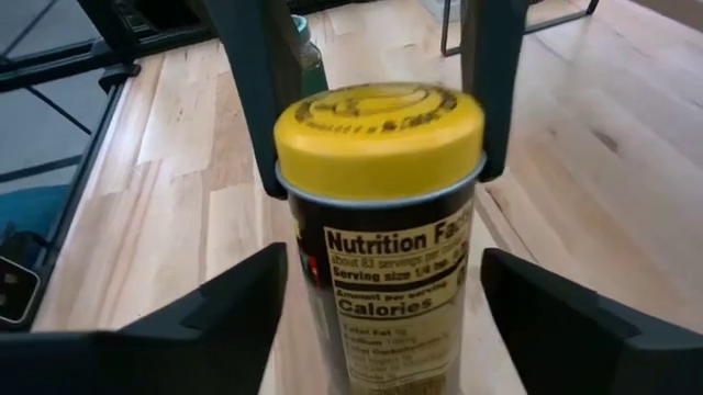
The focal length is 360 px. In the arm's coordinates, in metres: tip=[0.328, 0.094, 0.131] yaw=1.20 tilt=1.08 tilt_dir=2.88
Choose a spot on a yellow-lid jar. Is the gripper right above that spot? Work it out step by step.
Yellow-lid jar: pixel (377, 229)
Going straight down, the gripper lands at: (387, 260)
Error right in the image ≈ 0.002 m
Error up in the image ≈ -0.015 m (measured parallel to the ground, though from here the point appears above the landing spot)
Image right, in the arm's axes = (cos(yaw), sin(yaw)) = (cos(1.20), sin(1.20)) = (0.362, 0.932)
Image up, in the arm's axes = (-sin(yaw), cos(yaw)) = (-0.932, 0.362)
Move = error right × image right + error up × image up = 0.002 × (0.362, 0.932) + (-0.015) × (-0.932, 0.362) = (0.015, -0.004) m
Goal = tip + move = (0.328, 0.094) + (0.015, -0.004) = (0.343, 0.090) m
Length of the move = √(0.015² + (-0.004)²) = 0.016 m
Lined up (within 0.02 m)? 0.016 < 0.02, so yes
